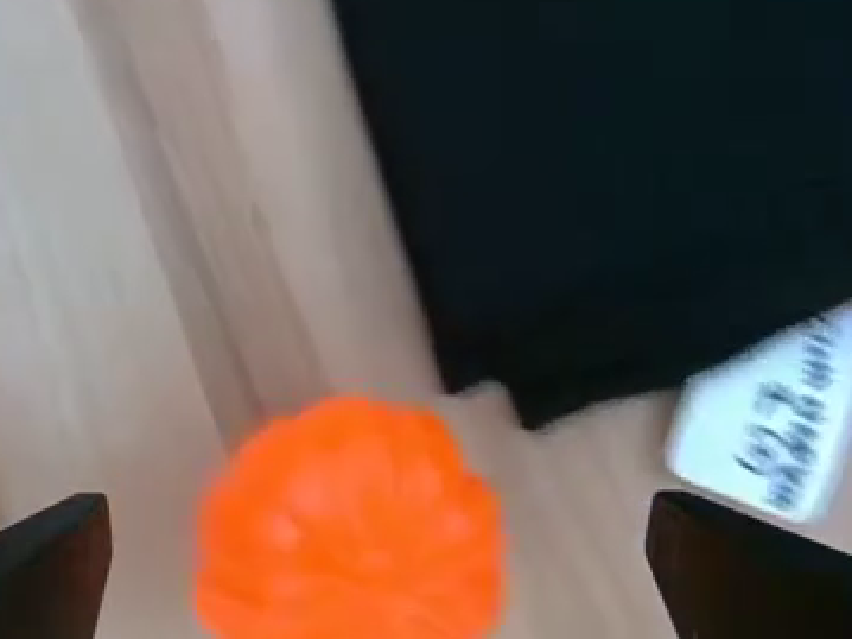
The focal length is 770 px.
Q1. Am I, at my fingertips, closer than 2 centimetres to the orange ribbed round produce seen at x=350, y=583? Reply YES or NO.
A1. YES

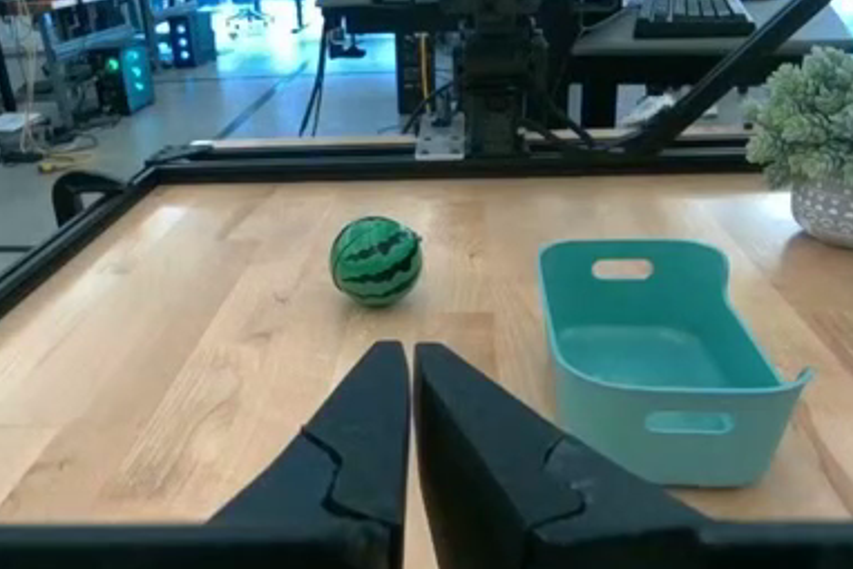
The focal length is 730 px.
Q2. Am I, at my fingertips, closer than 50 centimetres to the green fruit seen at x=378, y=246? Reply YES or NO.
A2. YES

